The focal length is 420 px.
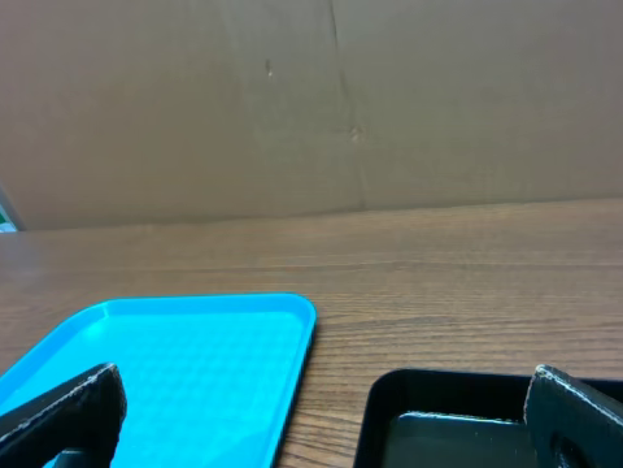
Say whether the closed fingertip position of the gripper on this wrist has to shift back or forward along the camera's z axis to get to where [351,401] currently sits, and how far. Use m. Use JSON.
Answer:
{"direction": "forward", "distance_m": 0.228}

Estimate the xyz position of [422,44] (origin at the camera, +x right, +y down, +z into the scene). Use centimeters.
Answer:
(13.8, -23.5, 51.8)

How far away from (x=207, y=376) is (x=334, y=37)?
433 mm

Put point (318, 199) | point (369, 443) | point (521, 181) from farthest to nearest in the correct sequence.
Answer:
point (318, 199), point (521, 181), point (369, 443)

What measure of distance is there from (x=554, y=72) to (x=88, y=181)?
776 mm

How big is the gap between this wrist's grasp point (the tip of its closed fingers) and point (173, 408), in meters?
0.301

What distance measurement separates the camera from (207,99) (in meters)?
0.635

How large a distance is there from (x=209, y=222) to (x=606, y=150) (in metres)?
0.596

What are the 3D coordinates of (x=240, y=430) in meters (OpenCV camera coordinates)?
(-0.053, 0.147, 0.315)

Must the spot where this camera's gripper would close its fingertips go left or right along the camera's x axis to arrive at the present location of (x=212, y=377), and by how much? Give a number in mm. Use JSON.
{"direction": "left", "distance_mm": 90}

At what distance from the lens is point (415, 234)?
547 millimetres

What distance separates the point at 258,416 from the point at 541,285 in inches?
11.42

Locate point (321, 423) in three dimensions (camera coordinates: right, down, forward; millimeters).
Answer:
(7, 140, 311)

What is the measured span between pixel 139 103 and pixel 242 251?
0.300 meters

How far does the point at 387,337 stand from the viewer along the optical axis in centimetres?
38.1

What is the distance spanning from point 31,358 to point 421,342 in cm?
39.2

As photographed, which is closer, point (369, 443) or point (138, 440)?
point (369, 443)

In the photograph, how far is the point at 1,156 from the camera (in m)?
0.843

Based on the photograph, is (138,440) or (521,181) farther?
(521,181)

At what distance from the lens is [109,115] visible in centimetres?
70.5

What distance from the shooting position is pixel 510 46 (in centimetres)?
49.0

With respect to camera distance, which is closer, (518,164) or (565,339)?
(565,339)

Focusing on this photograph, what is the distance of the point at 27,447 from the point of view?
0.067 metres

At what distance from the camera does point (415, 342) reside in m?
0.367

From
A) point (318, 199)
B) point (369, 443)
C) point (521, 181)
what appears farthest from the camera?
point (318, 199)

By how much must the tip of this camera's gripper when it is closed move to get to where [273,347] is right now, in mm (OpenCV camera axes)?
(-38, 71, 299)

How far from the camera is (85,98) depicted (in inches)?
27.72
